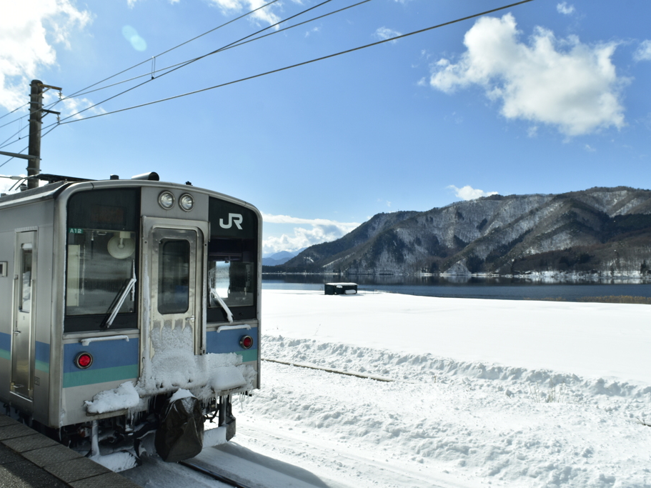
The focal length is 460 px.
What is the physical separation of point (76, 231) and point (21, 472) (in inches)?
86.6

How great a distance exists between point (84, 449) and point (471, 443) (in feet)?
16.1

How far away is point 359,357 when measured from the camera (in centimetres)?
1273

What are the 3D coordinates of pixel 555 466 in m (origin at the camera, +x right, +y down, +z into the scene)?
(2.85, 2.76, 5.78)

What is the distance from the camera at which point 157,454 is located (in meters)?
5.15

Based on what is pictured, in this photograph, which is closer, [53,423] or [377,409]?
[53,423]

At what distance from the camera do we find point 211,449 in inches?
240

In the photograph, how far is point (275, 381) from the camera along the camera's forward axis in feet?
32.5

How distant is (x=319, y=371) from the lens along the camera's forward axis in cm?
1123

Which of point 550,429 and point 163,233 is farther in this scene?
point 550,429

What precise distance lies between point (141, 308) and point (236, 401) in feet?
13.8

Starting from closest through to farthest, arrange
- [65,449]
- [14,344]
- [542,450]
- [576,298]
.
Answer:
[65,449]
[14,344]
[542,450]
[576,298]

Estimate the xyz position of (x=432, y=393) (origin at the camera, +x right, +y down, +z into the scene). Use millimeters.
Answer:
(2079, 2905, 9015)

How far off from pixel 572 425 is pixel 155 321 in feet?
20.9

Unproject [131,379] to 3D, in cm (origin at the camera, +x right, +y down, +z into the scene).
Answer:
(-205, 143, 483)

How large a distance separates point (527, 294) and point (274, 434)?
74626 mm

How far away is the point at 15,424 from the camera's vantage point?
4.93 m

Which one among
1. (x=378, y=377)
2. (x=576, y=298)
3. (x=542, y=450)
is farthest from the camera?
(x=576, y=298)

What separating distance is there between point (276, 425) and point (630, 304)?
32110 millimetres

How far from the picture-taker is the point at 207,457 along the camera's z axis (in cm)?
575

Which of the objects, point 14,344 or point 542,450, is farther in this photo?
point 542,450

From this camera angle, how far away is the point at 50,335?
447 cm

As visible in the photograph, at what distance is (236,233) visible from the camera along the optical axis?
5.89 m
